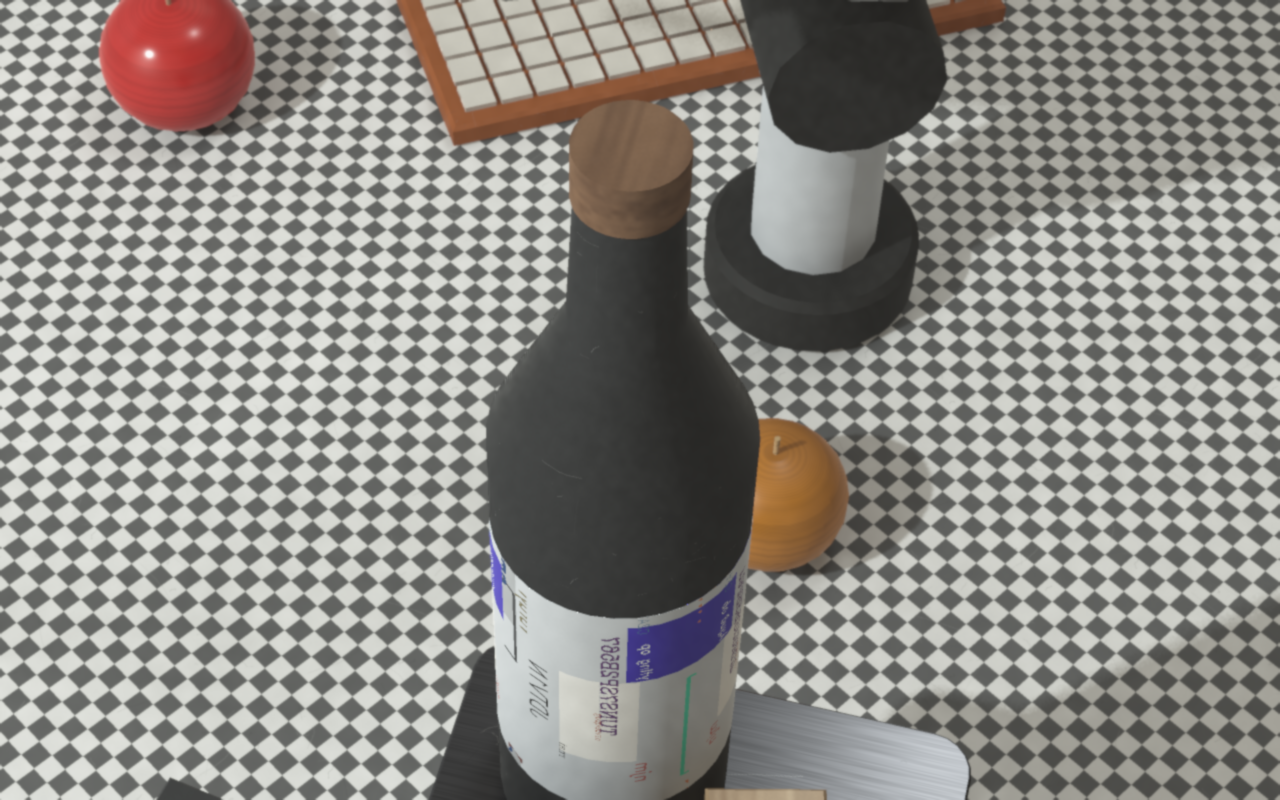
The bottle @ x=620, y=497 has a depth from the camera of 65.9 cm.
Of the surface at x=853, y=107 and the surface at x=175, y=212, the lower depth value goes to the surface at x=853, y=107.
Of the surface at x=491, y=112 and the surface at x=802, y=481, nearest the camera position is the surface at x=802, y=481.
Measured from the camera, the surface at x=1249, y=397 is 116.8 cm away.
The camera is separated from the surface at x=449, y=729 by 105.0 cm.
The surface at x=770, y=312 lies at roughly 115.9 cm from the camera.
